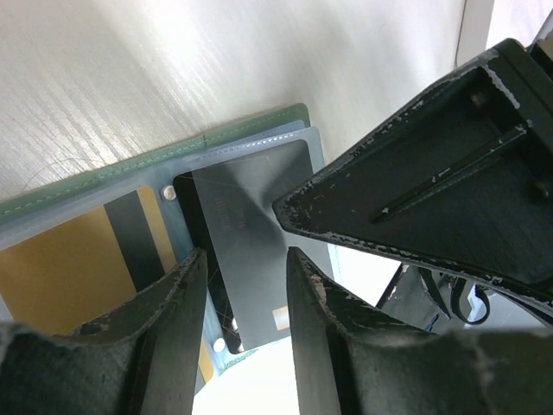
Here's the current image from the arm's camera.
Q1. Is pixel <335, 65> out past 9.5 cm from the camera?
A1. Yes.

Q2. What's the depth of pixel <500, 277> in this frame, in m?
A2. 0.105 m.

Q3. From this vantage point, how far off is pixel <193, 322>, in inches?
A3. 4.3 in.

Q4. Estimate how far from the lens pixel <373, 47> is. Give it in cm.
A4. 21.3 cm.

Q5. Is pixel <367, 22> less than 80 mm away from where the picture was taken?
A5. No.

